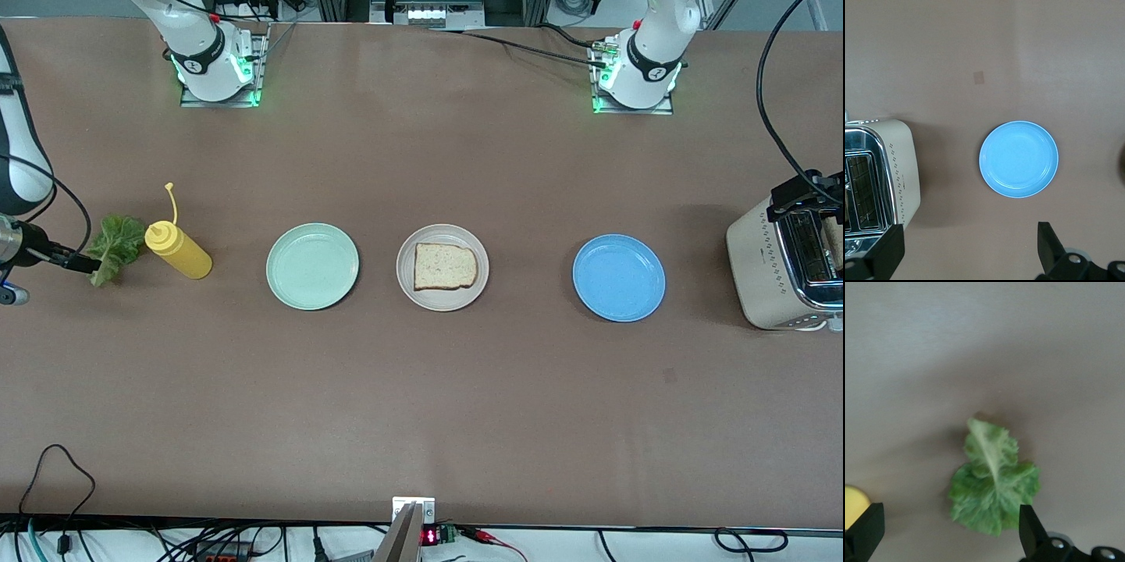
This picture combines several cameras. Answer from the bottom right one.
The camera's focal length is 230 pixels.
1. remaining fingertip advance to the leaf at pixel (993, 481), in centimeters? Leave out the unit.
11.1
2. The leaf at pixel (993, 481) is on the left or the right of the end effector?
right
